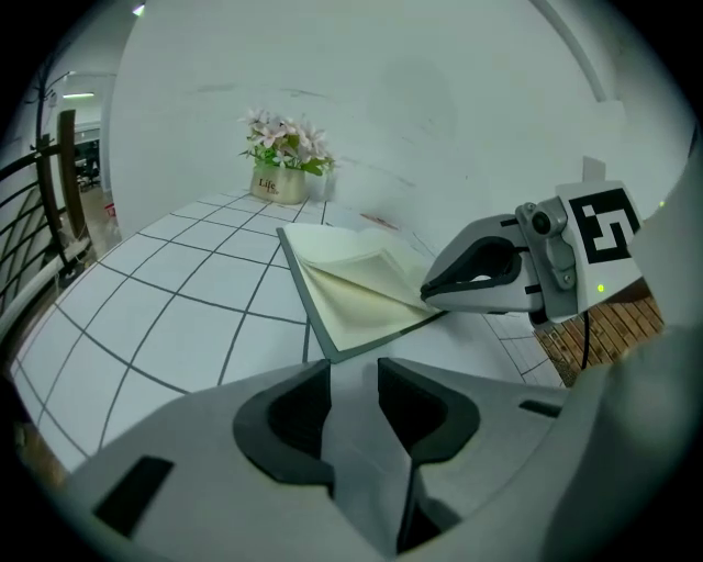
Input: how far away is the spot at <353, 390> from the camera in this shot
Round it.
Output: Estimated at 0.10m.
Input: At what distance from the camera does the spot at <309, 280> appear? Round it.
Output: About 0.17m.
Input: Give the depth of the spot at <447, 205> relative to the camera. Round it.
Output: It's about 0.51m away.
